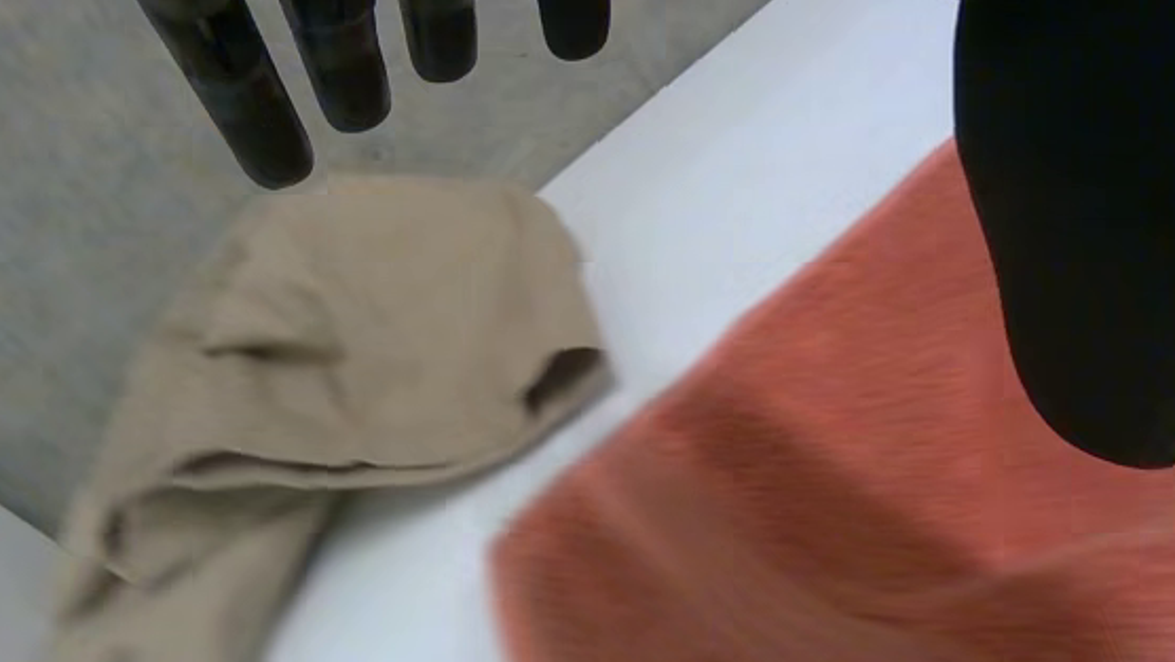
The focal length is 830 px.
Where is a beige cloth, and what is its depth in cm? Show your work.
Location: (379, 333)
Edge pixels: (62, 588), (546, 205)
Size in pixels = √((546 - 62)² + (588 - 205)²) = 617 px
Real size ≈ 28.8 cm
Distance = focal length × real size / size in pixels = 830 × 28.8 / 617 = 38.7 cm
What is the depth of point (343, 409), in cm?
39.8
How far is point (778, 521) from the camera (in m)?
0.225
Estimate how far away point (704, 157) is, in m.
0.474
